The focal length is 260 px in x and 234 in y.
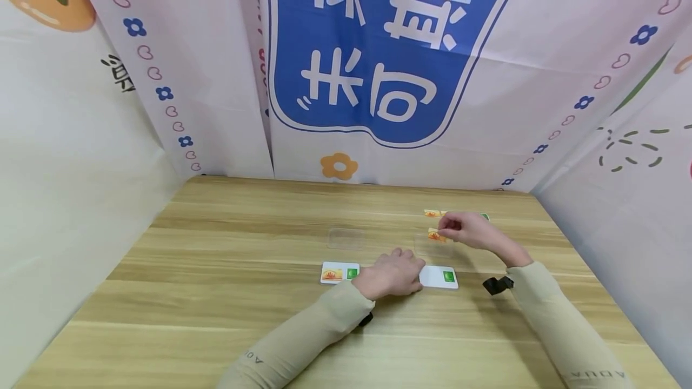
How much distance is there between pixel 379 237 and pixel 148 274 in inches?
18.78

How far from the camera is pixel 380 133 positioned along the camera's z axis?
2.033 ft

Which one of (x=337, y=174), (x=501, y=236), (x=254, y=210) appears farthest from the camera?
(x=337, y=174)

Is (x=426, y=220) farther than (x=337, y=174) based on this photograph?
No

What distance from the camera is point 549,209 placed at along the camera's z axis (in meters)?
0.76

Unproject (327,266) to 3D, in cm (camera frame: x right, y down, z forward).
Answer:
(-5.5, 16.4, 53.5)

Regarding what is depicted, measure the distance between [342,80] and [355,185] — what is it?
1.007ft

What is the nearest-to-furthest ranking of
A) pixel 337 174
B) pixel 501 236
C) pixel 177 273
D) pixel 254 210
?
pixel 501 236 → pixel 177 273 → pixel 254 210 → pixel 337 174

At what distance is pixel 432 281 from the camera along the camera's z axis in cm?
52.6

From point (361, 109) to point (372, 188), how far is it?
0.821 feet

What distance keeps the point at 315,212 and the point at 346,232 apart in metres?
0.10

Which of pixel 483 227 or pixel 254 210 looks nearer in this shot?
pixel 483 227

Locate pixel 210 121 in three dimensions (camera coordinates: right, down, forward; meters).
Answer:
(-0.350, -0.199, 0.634)

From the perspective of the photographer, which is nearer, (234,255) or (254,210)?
(234,255)

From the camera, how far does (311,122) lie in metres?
0.60

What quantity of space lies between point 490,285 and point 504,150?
383 millimetres

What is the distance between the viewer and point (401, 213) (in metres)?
0.69

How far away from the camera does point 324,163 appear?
2.287ft

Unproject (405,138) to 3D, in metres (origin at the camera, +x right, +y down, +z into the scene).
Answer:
(0.121, -0.150, 0.620)

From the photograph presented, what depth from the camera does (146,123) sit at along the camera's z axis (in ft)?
1.81

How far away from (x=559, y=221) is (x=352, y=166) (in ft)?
2.00

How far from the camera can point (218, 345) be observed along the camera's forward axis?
0.41 meters

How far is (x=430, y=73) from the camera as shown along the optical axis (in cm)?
49.1
